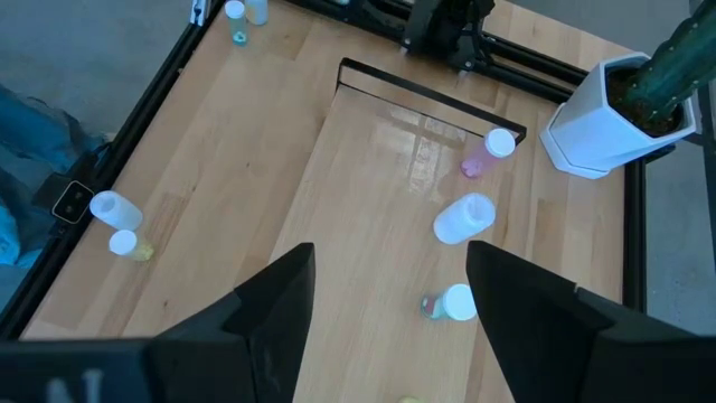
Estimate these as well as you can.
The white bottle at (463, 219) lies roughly 206 mm from the fingertips.
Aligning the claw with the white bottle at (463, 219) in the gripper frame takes 77 mm to the right and 65 mm down.
